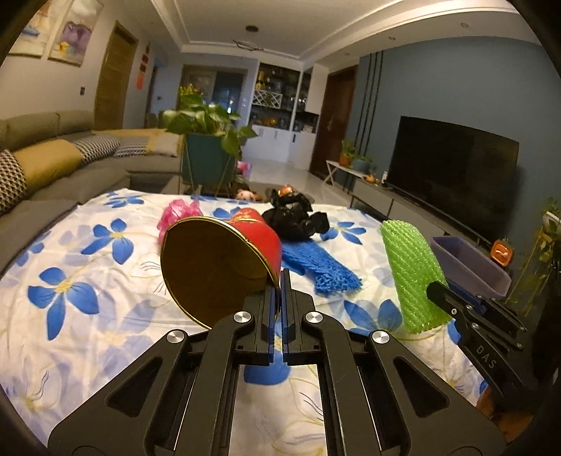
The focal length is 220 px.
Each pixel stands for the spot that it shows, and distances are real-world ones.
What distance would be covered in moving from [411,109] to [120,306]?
9.330 feet

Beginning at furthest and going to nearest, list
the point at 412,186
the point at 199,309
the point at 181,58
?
the point at 181,58
the point at 412,186
the point at 199,309

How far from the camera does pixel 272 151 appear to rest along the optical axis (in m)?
4.85

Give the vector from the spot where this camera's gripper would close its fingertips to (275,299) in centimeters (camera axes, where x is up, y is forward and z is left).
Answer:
(-0.1, -3.3, 0.1)

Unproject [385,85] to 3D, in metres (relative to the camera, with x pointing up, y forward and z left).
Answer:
(1.944, 2.256, -1.496)

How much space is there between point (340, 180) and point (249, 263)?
3392 mm

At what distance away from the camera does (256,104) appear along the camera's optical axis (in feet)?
14.39

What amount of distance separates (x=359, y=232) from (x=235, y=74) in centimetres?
511.0

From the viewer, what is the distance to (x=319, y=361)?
6.7 cm

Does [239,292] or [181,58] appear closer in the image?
[239,292]

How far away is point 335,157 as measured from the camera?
11.995 ft

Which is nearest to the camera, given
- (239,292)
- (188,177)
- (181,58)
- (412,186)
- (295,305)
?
(295,305)

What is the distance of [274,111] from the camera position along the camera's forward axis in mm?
4515

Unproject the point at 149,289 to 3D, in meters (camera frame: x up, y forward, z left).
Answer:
(-0.071, 0.192, 0.139)

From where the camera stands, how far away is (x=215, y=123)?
1.727 feet

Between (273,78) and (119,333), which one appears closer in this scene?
(119,333)

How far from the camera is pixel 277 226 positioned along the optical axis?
0.34 m

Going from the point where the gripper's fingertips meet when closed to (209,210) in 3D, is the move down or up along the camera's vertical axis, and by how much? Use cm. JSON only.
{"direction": "up", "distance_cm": 6.3}

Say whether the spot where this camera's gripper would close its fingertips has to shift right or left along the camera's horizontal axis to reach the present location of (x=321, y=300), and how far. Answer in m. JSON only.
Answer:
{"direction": "right", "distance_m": 0.052}

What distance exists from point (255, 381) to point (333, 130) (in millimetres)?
4172

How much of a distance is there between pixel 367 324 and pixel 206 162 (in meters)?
0.57

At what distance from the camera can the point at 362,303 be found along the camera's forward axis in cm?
24.7

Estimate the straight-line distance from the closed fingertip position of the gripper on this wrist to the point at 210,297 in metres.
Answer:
0.05

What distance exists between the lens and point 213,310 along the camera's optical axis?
0.13m

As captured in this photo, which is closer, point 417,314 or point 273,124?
point 417,314

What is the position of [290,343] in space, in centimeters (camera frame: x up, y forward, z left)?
(-4.4, 7.1, -0.4)

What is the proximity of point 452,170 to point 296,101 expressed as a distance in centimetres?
397.0
